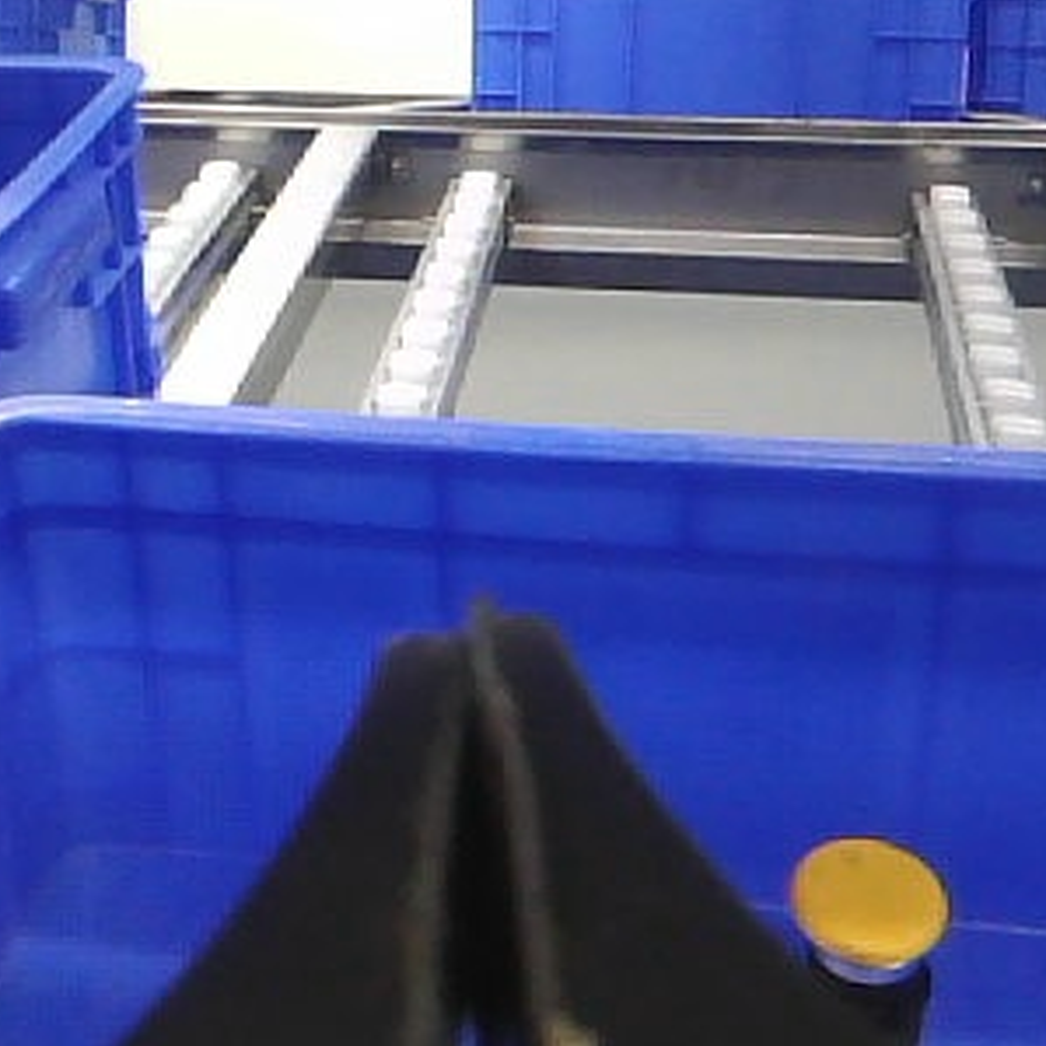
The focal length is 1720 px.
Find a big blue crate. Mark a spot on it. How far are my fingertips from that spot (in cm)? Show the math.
Where the fingertips would meet: at (481, 758), depth ≈ 11.7 cm
Big blue crate: at (582, 26), depth ≈ 151.8 cm
Ahead = object depth − fingertip depth = 151.8 − 11.7 = 140.1 cm
Right of the fingertips ≈ 12.5 cm
Down from the fingertips ≈ -26.1 cm
Straight-line distance = √(ahead² + right² + down²) = √(140.1² + 12.5² + (-26.1)²) = 143.1 cm
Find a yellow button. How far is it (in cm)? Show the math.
Pixel: (872, 904)
Edges: (850, 960), (889, 844)
Size in pixels = √((889 − 850)² + (960 − 844)²) = 122 px
Actual size ≈ 3.2 cm
Distance from the camera = focal length × actual size ÷ size in pixels = 1720 × 3.2 ÷ 122 = 45.1 cm
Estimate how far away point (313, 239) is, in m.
1.011
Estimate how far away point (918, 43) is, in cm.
149.2
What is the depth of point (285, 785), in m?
0.539
